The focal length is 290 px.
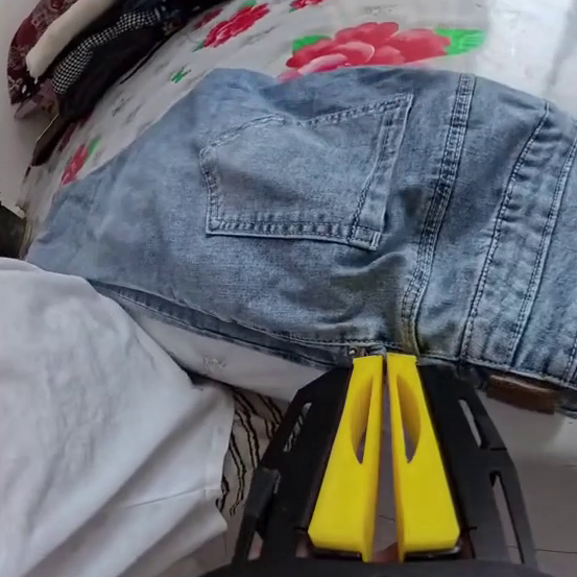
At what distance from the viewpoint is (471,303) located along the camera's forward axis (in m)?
0.154

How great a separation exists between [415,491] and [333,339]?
15.7cm

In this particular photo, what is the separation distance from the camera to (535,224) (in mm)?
150

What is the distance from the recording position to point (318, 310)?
22.0 centimetres

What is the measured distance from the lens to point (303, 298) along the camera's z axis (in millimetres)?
225

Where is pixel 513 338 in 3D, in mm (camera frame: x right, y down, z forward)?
(128, 23, 133)

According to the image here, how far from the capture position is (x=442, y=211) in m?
0.189

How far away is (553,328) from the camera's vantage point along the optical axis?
0.123 meters

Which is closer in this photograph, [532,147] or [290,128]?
[532,147]

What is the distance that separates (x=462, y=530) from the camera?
0.041 m

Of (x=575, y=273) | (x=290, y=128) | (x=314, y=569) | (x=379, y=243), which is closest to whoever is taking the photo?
(x=314, y=569)

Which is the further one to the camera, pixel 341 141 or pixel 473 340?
pixel 341 141

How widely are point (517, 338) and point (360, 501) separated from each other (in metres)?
0.142

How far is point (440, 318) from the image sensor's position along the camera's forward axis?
0.162 meters

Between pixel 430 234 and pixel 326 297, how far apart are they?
88 millimetres

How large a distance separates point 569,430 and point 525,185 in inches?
7.57

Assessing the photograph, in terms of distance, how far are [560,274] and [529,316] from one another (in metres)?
0.039

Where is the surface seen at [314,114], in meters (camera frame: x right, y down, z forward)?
(0.016, -0.181, 0.288)

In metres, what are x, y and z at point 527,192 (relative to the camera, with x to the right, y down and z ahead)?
(0.156, -0.079, 0.157)

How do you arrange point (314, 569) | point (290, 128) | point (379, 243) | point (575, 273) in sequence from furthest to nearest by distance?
point (290, 128)
point (379, 243)
point (575, 273)
point (314, 569)

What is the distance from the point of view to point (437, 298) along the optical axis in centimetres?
16.9

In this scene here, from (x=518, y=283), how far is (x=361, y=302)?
0.349ft

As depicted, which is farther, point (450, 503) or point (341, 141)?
point (341, 141)
